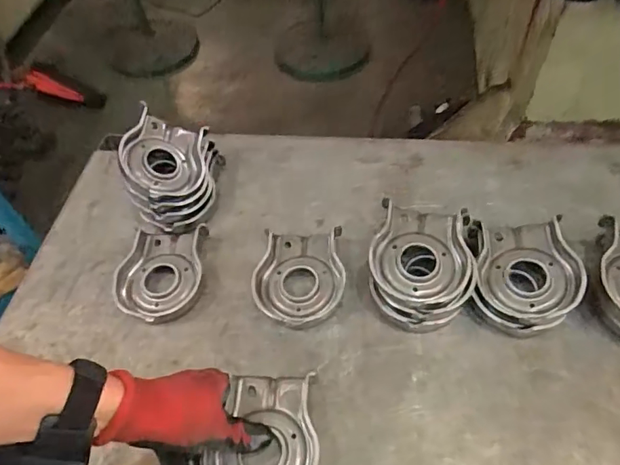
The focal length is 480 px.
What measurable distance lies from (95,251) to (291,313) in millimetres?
269

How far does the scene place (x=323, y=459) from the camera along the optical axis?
1.449 feet

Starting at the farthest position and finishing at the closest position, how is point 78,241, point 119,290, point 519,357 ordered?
1. point 78,241
2. point 119,290
3. point 519,357

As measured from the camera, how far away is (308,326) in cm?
53.1

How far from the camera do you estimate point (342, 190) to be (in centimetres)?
66.5

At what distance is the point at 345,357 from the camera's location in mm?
504

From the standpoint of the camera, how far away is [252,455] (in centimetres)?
44.8

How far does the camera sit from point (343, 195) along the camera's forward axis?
0.657 metres

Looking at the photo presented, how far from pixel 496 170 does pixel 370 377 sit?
13.89 inches

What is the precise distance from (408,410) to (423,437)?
0.089 ft

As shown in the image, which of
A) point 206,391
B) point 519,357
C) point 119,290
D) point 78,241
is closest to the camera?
point 206,391

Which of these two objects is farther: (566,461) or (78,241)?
(78,241)

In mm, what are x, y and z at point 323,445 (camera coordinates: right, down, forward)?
(12, 200, 451)

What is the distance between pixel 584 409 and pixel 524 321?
95mm

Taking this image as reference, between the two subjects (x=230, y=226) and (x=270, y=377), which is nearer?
(x=270, y=377)

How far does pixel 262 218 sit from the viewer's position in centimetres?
63.5

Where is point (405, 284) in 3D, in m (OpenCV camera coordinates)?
(0.102, 0.055, 0.511)

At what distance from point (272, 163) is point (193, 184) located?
0.135m

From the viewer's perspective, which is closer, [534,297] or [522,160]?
[534,297]

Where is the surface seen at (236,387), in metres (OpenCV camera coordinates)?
(-0.074, 0.157, 0.485)

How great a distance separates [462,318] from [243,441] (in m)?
0.258

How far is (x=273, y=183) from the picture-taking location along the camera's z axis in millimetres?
682

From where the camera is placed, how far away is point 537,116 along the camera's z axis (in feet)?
2.474
